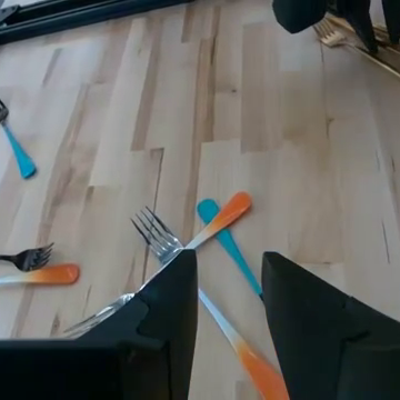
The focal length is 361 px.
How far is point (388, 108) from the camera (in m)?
0.359
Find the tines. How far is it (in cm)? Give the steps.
Position in the image: (156, 232)
Edges: (145, 242), (167, 227)
Size in pixels = √((167 − 145)² + (242 − 227)²) = 27 px
True size ≈ 2.6 cm
Depth = focal length × true size / size in pixels = 361 × 2.6 / 27 = 34.8 cm
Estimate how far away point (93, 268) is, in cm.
35.6
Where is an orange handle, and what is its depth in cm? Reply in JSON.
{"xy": [256, 367], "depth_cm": 27.2}
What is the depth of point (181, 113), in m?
0.432
